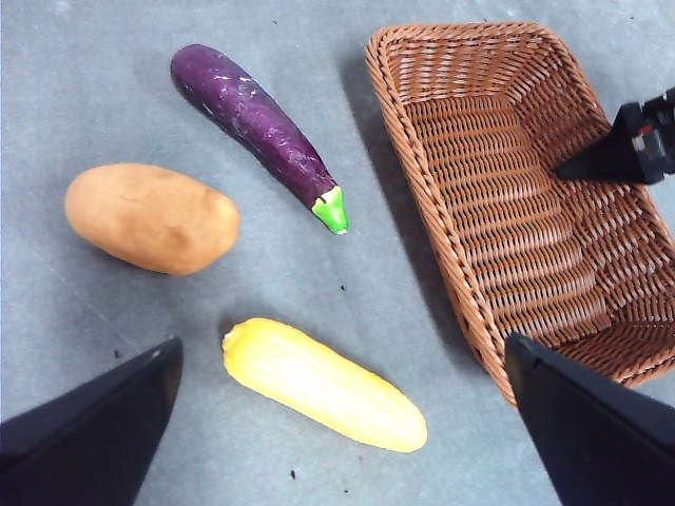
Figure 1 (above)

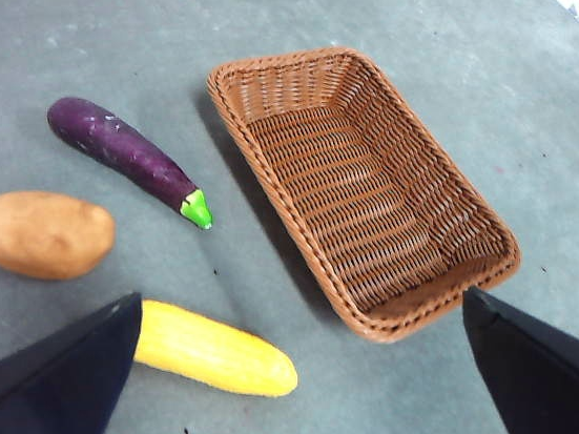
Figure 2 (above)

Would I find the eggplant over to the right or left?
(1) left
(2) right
1
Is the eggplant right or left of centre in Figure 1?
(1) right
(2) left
2
